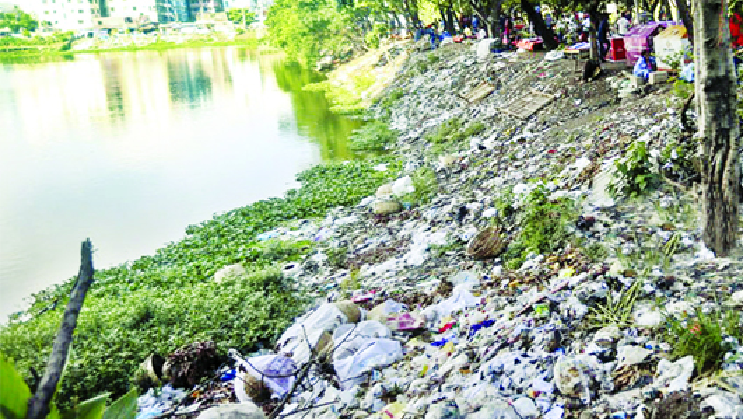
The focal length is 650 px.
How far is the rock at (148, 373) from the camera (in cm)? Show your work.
Edge pixels: (150, 354), (149, 388)
Real span ~ 27.2 cm
Span in pixels = sqrt((150 - 149)**2 + (388 - 354)**2) = 34 px
Distance = focal length * real span / span in pixels = 650 * 27.2 / 34 = 520.0 cm
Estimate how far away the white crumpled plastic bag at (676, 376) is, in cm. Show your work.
Edge pixels: (655, 371), (694, 371)
Real span ~ 18.6 cm
Span in pixels = 694 - 655 = 39 px
Distance = focal length * real span / span in pixels = 650 * 18.6 / 39 = 310.0 cm
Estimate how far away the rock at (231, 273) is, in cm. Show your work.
Edge pixels: (213, 278), (244, 267)
Real span ~ 37.9 cm
Span in pixels = sqrt((244 - 213)**2 + (278 - 267)**2) = 33 px
Distance = focal length * real span / span in pixels = 650 * 37.9 / 33 = 746.5 cm
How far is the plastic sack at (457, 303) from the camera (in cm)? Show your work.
Edge pixels: (435, 313), (480, 297)
Real span ~ 36.9 cm
Span in pixels = sqrt((480 - 435)**2 + (313 - 297)**2) = 48 px
Distance = focal length * real span / span in pixels = 650 * 36.9 / 48 = 499.7 cm
